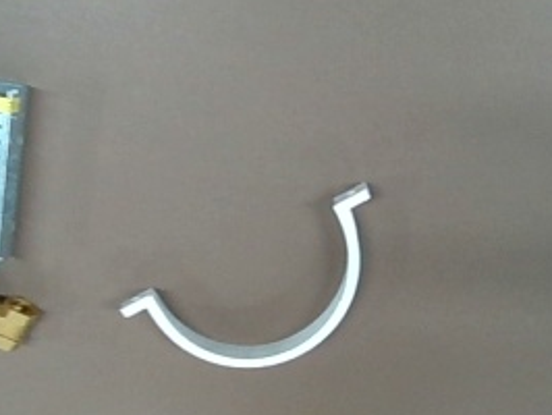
Using depth, how far is the spot at (546,84) from the spot at (550,106) (m)?
Answer:
Estimated: 0.016 m.
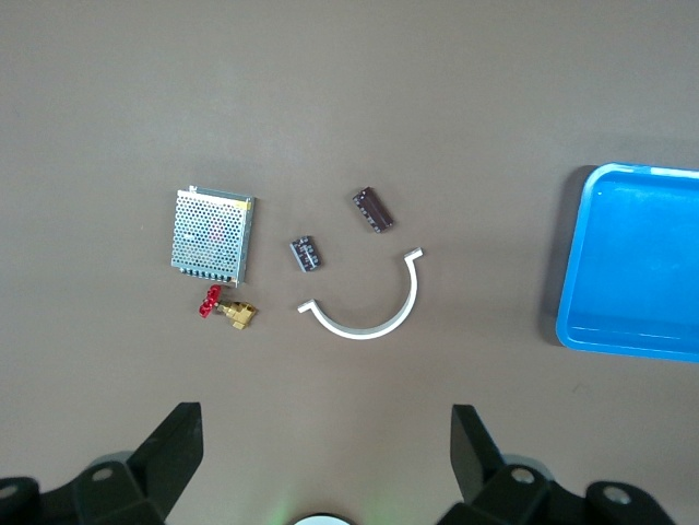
Using depth, how far is the spot at (634,415) from the spot at (402,451) (m)?
Answer:
Estimated: 0.366 m.
